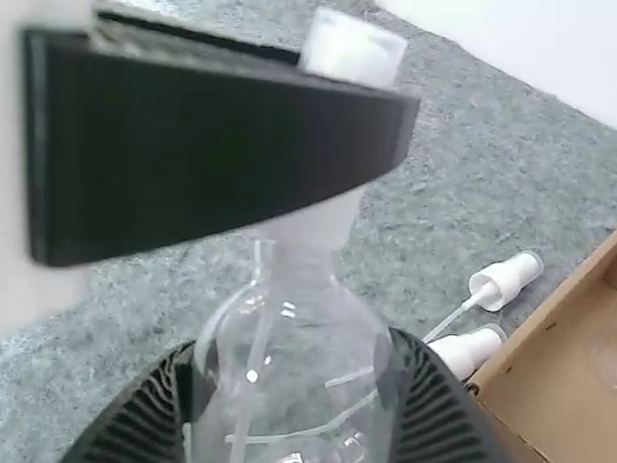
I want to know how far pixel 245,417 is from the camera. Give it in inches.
4.3 in, roughly.
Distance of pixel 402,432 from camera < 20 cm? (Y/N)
Y
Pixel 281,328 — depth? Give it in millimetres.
110 mm, roughly.
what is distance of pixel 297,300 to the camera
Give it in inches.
I'd say 4.3 in.
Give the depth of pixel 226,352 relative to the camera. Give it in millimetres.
The camera is 111 mm from pixel 226,352.
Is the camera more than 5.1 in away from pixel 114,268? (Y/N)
Y
